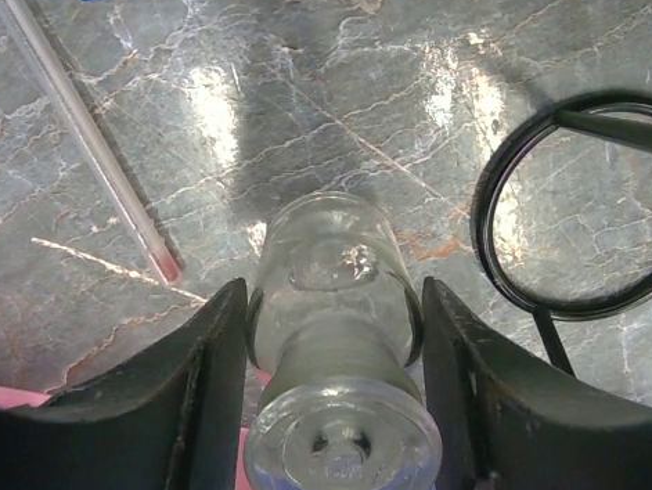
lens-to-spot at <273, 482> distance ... 10.3 centimeters.
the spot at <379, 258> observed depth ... 13.8 centimeters.
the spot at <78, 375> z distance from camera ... 20.6 centimeters.
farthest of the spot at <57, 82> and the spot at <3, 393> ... The spot at <3, 393>.
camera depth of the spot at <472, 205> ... 17.8 centimeters.
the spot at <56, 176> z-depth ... 17.2 centimeters.
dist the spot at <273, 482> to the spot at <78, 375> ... 13.2 centimeters.
